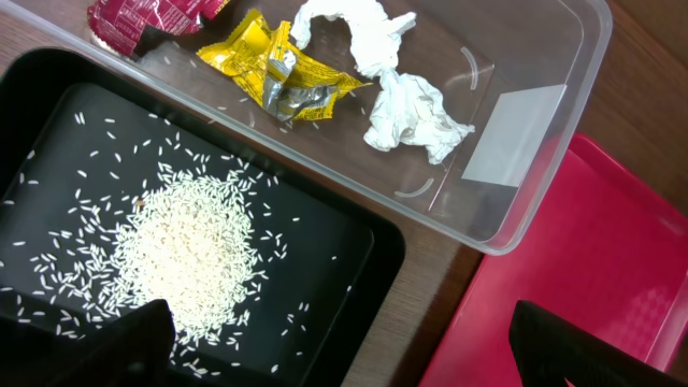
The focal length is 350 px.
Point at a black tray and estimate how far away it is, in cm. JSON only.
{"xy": [56, 85], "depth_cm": 22.0}
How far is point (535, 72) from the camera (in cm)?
26.9
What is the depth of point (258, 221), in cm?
26.9
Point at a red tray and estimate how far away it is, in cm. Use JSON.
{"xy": [596, 264], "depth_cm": 37.5}
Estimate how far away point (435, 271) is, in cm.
32.2
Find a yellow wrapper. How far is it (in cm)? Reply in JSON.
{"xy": [295, 85], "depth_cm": 24.1}
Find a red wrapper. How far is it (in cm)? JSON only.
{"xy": [120, 17], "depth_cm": 21.4}
